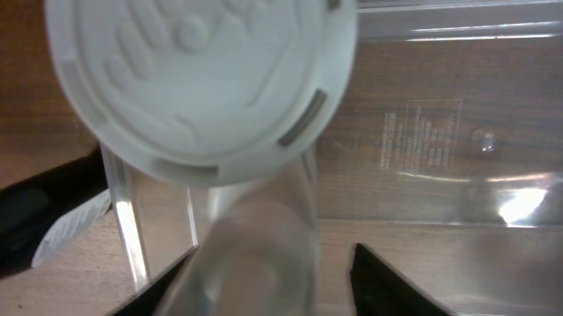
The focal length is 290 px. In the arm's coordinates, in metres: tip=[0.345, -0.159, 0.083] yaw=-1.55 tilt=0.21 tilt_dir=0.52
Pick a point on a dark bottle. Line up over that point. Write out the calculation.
Dark bottle: at (54, 204)
Where the gripper would land: (295, 173)
Error right in the image: about -0.122 m
Error up in the image: about -0.005 m
Image right, in the arm's axes = (cos(yaw), sin(yaw)) = (cos(-1.55), sin(-1.55)) = (0.021, -1.000)
Image up, in the arm's axes = (-sin(yaw), cos(yaw)) = (1.000, 0.021)
Move = error right * image right + error up * image up = -0.122 * (0.021, -1.000) + (-0.005) * (1.000, 0.021) = (-0.008, 0.122) m
Goal = tip + move = (0.345, -0.159) + (-0.008, 0.122) = (0.337, -0.037) m
Distance to move = sqrt((-0.008)^2 + 0.122^2) = 0.122 m
Lined up already (within 0.02 m)? 0.122 >= 0.02, so no
